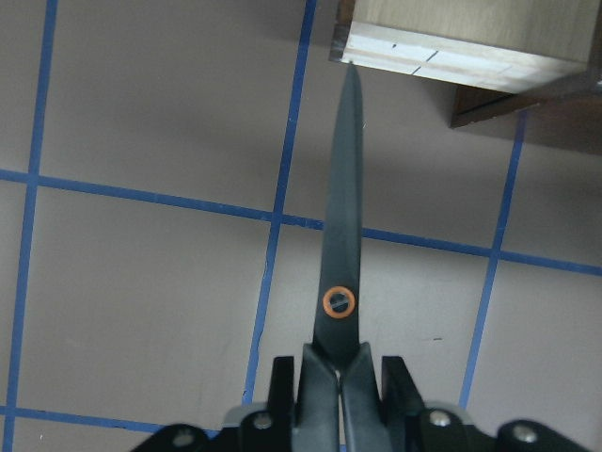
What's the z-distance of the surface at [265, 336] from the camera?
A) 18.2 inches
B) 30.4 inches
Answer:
A
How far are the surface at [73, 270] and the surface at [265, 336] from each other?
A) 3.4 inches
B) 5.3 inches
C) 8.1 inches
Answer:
C
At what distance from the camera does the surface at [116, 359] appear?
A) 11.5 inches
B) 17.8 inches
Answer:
B
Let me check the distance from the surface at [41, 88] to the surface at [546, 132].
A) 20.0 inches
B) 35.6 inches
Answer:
A
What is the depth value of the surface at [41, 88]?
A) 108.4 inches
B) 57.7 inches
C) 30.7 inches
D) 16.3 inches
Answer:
D
